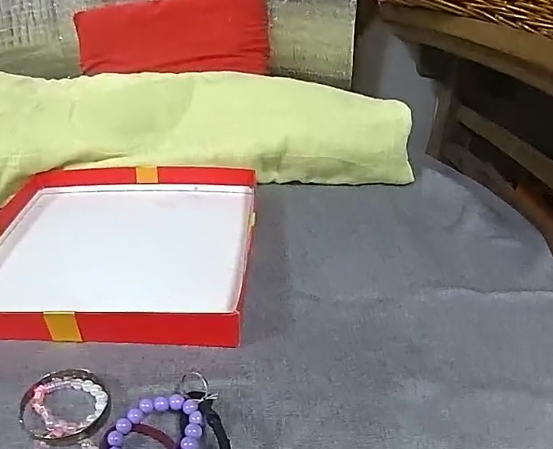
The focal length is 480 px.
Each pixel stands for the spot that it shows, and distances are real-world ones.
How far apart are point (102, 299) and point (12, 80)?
616 mm

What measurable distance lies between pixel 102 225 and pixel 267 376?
10.07 inches

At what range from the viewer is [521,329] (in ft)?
1.245

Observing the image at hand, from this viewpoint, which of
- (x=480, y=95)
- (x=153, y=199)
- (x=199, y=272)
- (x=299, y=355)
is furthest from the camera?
(x=480, y=95)

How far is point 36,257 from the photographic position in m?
0.417

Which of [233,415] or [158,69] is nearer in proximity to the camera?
[233,415]

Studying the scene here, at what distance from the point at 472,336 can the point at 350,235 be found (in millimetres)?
169

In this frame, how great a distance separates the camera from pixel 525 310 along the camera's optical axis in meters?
0.404

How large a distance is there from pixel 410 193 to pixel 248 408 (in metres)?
0.403

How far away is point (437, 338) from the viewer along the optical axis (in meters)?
0.356

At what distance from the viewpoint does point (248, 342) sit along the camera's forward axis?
1.092 ft

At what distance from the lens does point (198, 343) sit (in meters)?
0.325

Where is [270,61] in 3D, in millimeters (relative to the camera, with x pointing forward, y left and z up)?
(1072, 4, 383)

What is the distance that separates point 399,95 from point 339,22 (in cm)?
24.6

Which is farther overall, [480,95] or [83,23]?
[480,95]

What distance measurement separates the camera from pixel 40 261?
41.2cm

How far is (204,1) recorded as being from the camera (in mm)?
955

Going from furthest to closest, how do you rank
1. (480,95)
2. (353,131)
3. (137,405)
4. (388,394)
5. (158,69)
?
(480,95), (158,69), (353,131), (388,394), (137,405)

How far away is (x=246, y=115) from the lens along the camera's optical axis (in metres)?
0.588

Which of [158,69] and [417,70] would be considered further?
[417,70]

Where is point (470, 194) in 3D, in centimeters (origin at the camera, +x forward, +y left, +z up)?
(59.1, -25.0, 5.2)

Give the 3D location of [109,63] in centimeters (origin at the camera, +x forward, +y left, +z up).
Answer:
(96.5, 33.9, 37.1)

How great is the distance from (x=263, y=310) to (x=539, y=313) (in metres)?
0.264
